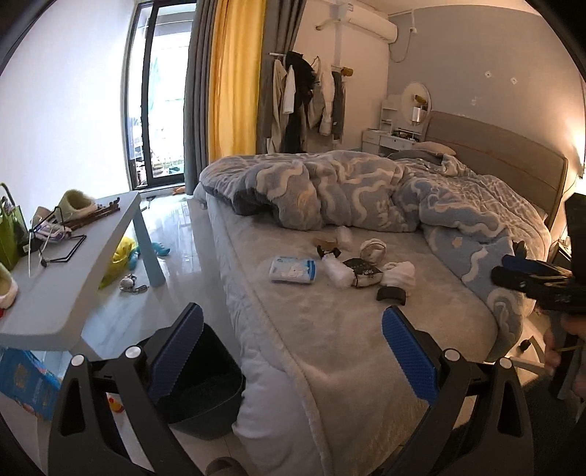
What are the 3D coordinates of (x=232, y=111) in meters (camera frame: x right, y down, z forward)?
(-0.516, -1.146, 1.684)

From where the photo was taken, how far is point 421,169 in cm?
137.0

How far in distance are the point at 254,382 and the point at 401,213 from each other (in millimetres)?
568

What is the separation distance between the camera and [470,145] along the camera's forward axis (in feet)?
4.45

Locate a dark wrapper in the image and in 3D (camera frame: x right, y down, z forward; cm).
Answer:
[361, 271], at (11.8, 4.8, 36.5)

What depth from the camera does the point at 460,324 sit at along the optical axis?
0.28 metres

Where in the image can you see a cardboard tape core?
[374, 249]

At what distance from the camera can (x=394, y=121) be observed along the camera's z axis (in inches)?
86.95

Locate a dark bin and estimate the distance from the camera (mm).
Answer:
[205, 388], 542 mm

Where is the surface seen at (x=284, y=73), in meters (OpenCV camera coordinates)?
(-0.059, -1.429, 1.512)

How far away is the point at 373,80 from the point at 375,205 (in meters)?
2.55

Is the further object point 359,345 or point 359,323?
point 359,323

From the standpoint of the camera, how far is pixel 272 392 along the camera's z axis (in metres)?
0.25

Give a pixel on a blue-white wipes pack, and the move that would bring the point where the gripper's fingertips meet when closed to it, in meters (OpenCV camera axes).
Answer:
[293,270], offset (0.004, 0.010, 0.235)

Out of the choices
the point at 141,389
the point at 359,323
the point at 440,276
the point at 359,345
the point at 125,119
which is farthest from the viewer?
the point at 125,119

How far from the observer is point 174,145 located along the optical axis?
6.510 ft

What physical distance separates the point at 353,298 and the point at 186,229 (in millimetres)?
1349

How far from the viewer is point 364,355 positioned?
247mm

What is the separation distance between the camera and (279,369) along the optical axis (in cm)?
26.1

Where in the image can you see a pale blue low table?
(84, 264)

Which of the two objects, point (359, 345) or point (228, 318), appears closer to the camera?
point (359, 345)

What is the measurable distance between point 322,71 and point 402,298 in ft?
7.19
